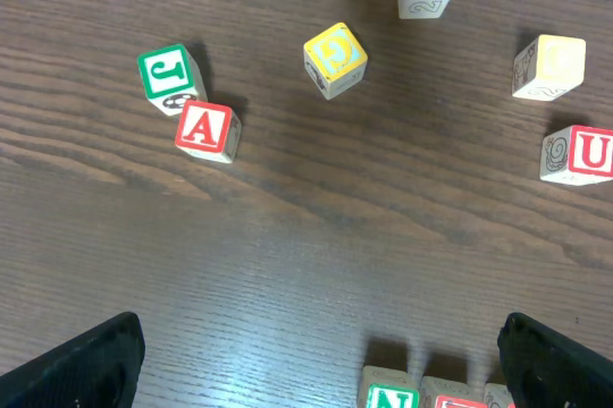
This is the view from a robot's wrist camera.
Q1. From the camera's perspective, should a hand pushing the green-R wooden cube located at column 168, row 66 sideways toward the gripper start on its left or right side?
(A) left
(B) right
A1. A

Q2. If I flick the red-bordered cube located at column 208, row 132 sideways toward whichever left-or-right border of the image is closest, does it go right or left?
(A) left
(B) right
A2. A

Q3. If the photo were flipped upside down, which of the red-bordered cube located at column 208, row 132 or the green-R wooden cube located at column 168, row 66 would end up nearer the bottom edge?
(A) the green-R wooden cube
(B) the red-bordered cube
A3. A

